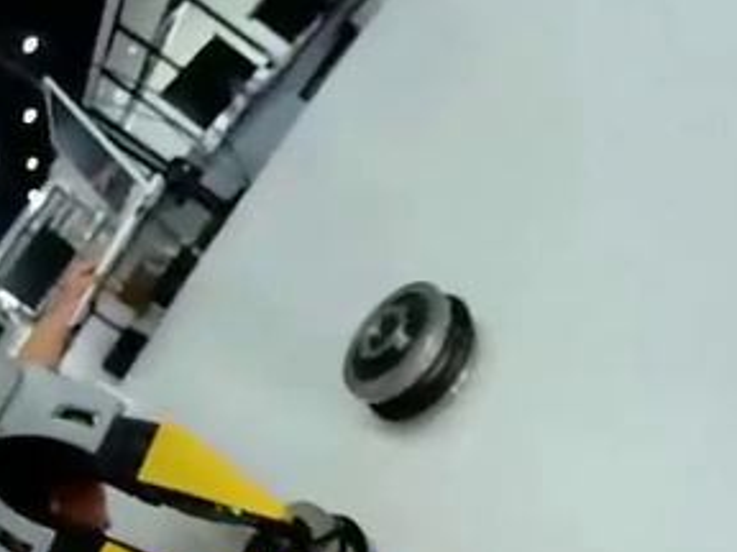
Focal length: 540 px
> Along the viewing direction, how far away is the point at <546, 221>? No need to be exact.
17 cm
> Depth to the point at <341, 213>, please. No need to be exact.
34 cm
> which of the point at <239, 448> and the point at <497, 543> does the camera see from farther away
the point at <239, 448>
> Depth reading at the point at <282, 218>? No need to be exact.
47 cm
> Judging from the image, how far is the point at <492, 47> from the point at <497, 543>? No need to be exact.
30 cm
